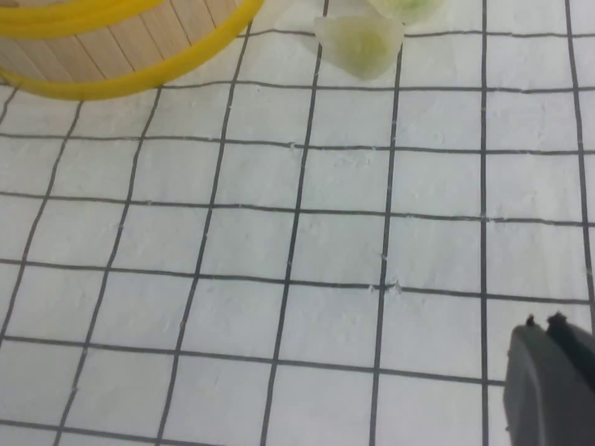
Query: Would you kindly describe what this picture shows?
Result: A white surface with a black grid holds part of a round, yellow-rimmed steamer and two pale greenish dumpling-like items at the top, with a dark gripper tip at the lower right.
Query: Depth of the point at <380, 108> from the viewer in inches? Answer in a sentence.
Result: The distance from the camera to the point at <380, 108> is 12.4 inches.
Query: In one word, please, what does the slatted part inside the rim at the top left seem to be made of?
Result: Wood
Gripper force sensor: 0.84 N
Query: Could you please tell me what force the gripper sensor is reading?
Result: 0.84 N
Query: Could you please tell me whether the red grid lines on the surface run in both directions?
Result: Yes, but they're black, not red.
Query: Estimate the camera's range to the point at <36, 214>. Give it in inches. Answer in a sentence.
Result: The distance between the lens and the point at <36, 214> is 12.7 inches.
